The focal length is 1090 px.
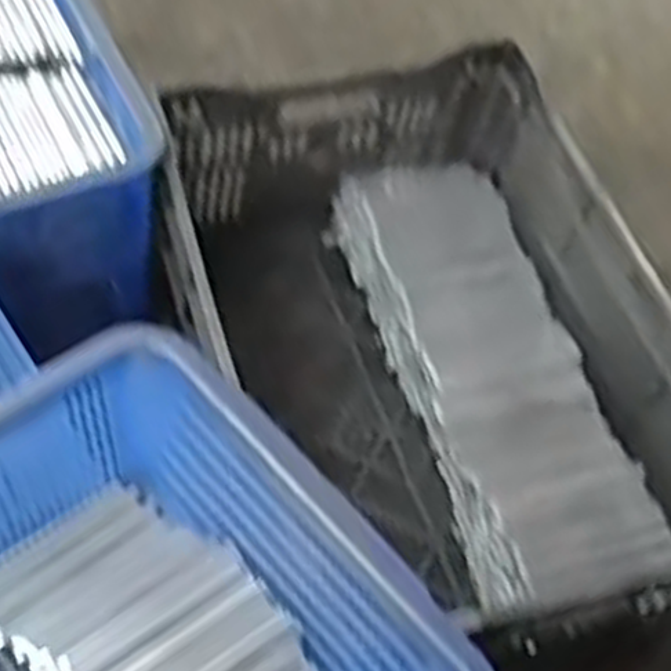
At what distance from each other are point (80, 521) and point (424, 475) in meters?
0.46

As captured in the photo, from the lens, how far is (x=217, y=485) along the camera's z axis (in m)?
0.73

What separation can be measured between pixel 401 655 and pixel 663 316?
19.69 inches

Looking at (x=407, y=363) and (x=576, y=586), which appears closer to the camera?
(x=576, y=586)

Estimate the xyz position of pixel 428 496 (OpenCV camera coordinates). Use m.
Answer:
(0.092, 0.165, 1.125)

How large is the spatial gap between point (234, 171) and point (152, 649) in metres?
0.63

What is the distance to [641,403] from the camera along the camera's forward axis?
1092 millimetres

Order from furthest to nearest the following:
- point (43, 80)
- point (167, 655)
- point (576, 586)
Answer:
point (43, 80) → point (576, 586) → point (167, 655)

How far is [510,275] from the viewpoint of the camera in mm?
1199

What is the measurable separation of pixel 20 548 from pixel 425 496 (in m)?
0.49

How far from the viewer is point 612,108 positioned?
156.9 cm

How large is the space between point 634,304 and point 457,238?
0.735ft

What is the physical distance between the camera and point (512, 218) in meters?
1.24

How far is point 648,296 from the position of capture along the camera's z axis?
104.5 centimetres

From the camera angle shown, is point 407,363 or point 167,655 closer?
point 167,655

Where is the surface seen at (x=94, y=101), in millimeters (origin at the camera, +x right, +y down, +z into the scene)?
(-238, -227, 1085)

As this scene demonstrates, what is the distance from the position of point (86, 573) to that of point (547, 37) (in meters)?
1.17

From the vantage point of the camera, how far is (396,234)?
4.007 feet

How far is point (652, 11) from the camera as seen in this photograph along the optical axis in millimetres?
1736

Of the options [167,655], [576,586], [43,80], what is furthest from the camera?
[43,80]

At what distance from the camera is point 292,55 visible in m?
1.60

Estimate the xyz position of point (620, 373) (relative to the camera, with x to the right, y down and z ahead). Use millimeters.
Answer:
(271, 42, 1123)

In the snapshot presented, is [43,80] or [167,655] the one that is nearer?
[167,655]
